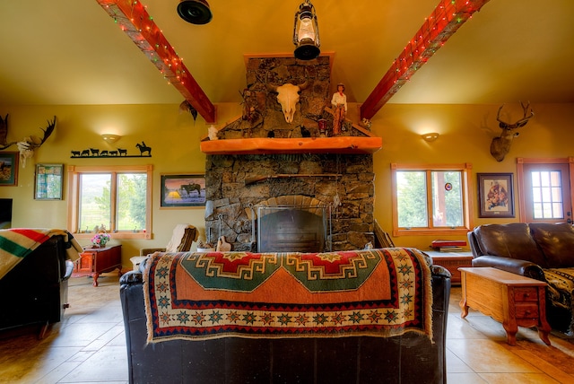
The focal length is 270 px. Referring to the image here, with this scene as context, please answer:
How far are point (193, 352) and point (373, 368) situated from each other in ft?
2.94

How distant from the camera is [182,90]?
11.7 feet

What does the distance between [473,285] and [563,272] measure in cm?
83

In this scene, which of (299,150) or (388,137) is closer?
(299,150)

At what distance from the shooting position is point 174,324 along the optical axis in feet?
4.35

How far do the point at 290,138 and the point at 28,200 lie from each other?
4764 mm

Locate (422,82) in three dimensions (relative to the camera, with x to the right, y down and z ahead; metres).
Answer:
(2.21, -1.78, 4.44)

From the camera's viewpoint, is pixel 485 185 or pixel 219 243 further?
pixel 485 185

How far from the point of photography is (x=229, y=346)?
4.40ft

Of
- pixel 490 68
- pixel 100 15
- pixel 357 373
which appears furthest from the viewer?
pixel 490 68

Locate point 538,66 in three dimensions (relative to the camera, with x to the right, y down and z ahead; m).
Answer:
(3.80, -1.89, 4.13)

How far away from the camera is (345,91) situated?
15.2 ft

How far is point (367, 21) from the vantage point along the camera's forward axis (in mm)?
3432

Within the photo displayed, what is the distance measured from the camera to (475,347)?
87.4 inches

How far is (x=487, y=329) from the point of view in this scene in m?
2.55

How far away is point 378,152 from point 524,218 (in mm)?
2834

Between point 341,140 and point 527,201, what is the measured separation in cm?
386

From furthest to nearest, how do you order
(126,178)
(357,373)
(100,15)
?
(126,178), (100,15), (357,373)

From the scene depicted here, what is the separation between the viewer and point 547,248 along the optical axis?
116 inches

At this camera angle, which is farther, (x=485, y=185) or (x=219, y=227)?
(x=485, y=185)

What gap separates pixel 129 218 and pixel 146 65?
2.58 meters

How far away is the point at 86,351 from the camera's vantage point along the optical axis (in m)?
2.19

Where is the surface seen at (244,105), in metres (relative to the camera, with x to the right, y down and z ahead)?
(-0.62, -1.26, 3.99)
